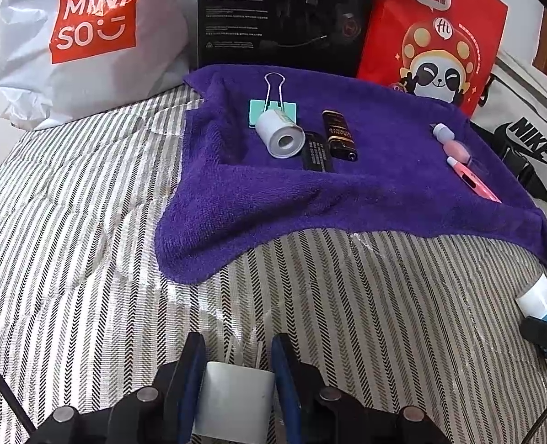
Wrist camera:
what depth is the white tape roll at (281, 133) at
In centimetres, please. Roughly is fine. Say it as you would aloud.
Twenty centimetres
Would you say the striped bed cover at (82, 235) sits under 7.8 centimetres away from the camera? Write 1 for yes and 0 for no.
0
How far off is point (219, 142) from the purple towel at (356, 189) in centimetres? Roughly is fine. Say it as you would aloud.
Eight centimetres
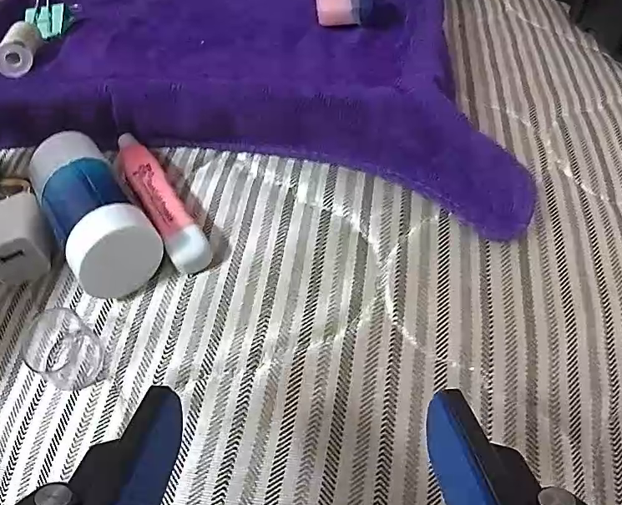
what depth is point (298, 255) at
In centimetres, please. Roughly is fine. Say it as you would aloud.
Twenty centimetres
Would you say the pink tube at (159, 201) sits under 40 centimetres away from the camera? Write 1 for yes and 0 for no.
1
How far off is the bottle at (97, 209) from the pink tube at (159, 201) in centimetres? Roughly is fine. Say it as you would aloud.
Three centimetres
